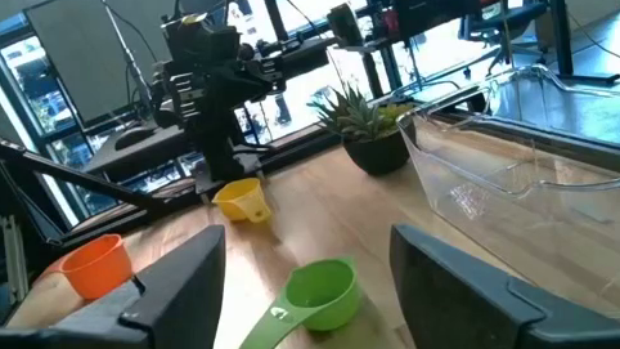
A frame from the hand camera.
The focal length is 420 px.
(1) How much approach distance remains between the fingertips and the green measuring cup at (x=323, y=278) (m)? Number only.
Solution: 0.231
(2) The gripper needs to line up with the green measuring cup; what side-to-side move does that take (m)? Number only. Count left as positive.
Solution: -0.036
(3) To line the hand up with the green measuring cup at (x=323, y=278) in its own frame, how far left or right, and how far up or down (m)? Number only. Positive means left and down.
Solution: -0.036, 0.174
